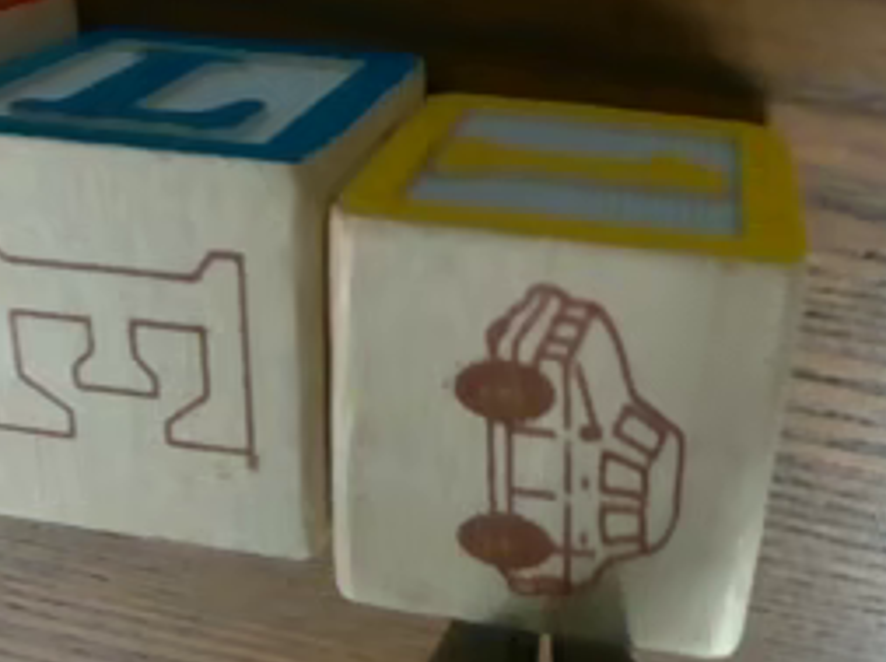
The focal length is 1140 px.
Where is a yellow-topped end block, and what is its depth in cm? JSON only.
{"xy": [565, 239], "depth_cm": 7.0}
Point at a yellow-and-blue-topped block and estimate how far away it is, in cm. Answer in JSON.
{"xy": [520, 166], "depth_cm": 8.1}
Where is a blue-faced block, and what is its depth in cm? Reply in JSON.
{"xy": [124, 169], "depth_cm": 7.2}
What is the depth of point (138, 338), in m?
0.077
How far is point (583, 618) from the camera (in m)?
0.078
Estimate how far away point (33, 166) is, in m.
0.073
